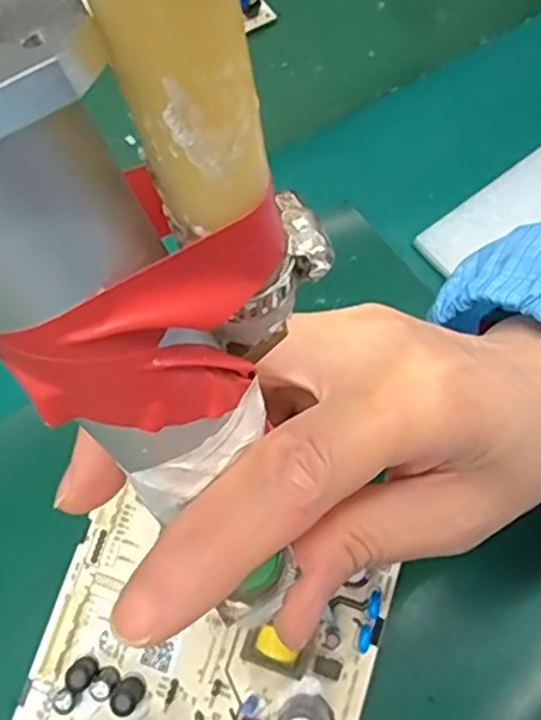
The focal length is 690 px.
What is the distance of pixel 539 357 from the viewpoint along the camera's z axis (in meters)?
0.196

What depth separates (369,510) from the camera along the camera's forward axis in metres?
0.164

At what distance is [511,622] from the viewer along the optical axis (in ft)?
1.065

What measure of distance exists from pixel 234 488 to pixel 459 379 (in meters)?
0.060

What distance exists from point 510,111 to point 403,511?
355mm

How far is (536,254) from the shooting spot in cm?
22.3

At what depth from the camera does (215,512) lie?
0.127 metres

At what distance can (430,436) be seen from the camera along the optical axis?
0.146 m

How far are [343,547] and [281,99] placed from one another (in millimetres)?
355

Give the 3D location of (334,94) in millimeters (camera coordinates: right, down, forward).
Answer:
(43, -175, 440)

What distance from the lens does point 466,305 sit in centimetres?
22.8

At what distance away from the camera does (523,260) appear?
0.224 meters

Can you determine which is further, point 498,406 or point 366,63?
point 366,63

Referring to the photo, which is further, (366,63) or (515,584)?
(366,63)

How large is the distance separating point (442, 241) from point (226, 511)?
0.289 m

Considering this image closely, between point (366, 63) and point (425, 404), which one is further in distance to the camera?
point (366, 63)

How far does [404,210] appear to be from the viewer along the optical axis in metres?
0.408

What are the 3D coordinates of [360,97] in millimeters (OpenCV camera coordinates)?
(59, -173, 439)

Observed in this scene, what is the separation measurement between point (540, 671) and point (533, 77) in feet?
1.153

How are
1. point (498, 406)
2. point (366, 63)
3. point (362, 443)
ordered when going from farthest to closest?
1. point (366, 63)
2. point (498, 406)
3. point (362, 443)

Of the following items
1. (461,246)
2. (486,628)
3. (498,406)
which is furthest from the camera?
(461,246)

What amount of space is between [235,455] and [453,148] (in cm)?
34.6

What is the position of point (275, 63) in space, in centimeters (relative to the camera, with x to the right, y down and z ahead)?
(0.3, -20.7, 46.7)
